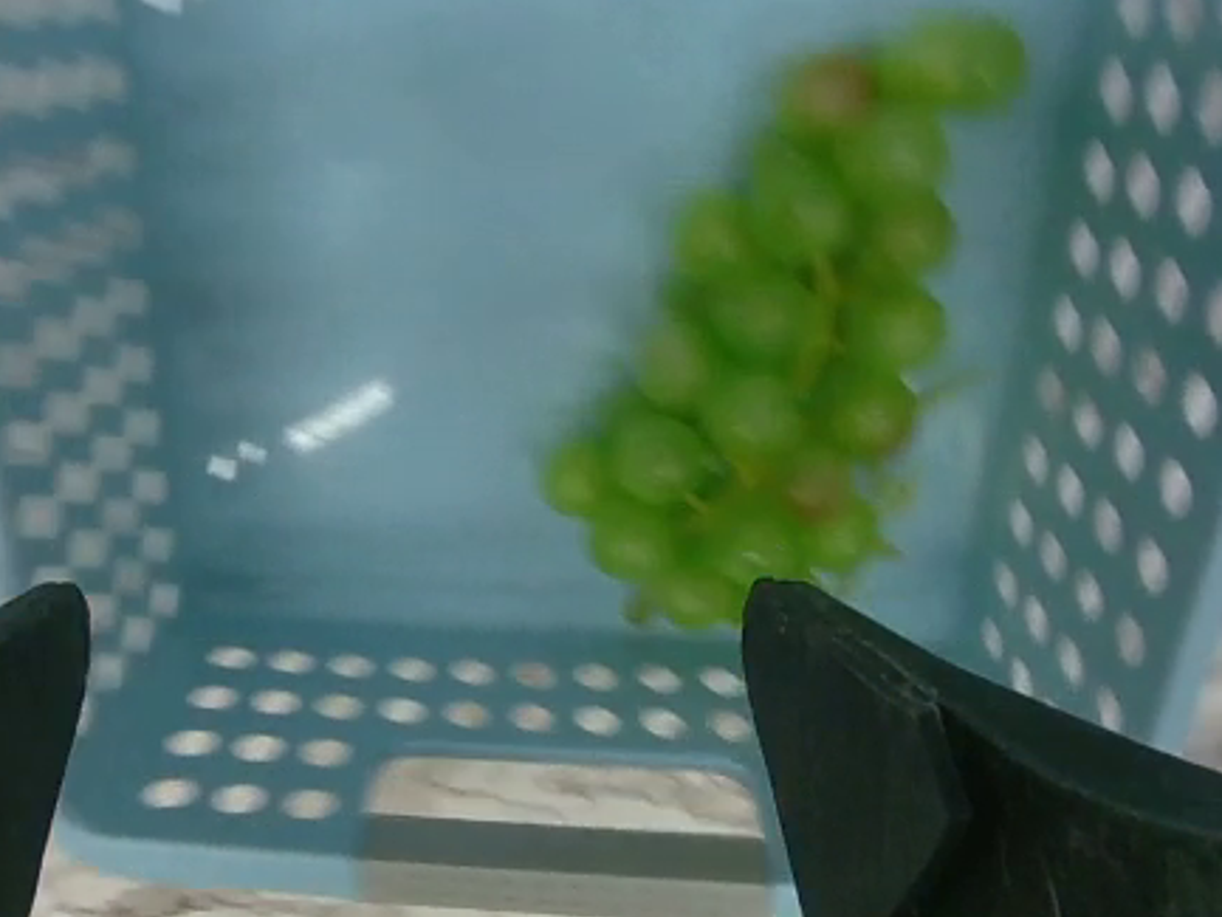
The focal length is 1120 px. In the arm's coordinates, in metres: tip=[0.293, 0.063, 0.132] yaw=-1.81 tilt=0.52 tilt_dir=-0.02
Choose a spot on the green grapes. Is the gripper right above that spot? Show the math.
Green grapes: pixel (785, 334)
Spot straight below the gripper: (489, 364)
Offset right in the picture ≈ 0.060 m
Offset up in the picture ≈ 0.018 m
Picture right, in the arm's axes = (cos(yaw), sin(yaw)) = (cos(-1.81), sin(-1.81)) = (-0.237, -0.972)
Picture up, in the arm's axes = (-sin(yaw), cos(yaw)) = (0.972, -0.237)
Move = offset right * picture right + offset up * picture up = 0.060 * (-0.237, -0.972) + 0.018 * (0.972, -0.237) = (0.003, -0.063) m
New position = tip + move = (0.293, 0.063) + (0.003, -0.063) = (0.296, 0.000) m
Length of the move = sqrt(0.003^2 + (-0.063)^2) = 0.063 m
Lined up (within 0.02 m)? 0.063 >= 0.02, so no
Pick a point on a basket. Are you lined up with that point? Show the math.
Basket: pixel (407, 207)
Spot straight below the gripper: (489, 364)
Offset right in the picture ≈ -0.018 m
Offset up in the picture ≈ 0.036 m
Picture right, in the arm's axes = (cos(yaw), sin(yaw)) = (cos(-1.81), sin(-1.81)) = (-0.237, -0.972)
Picture up, in the arm's axes = (-sin(yaw), cos(yaw)) = (0.972, -0.237)
Move = offset right * picture right + offset up * picture up = -0.018 * (-0.237, -0.972) + 0.036 * (0.972, -0.237) = (0.039, 0.009) m
New position = tip + move = (0.293, 0.063) + (0.039, 0.009) = (0.332, 0.072) m
Length of the move = sqrt(0.039^2 + 0.009^2) = 0.040 m
Lined up (within 0.02 m)? 0.040 >= 0.02, so no
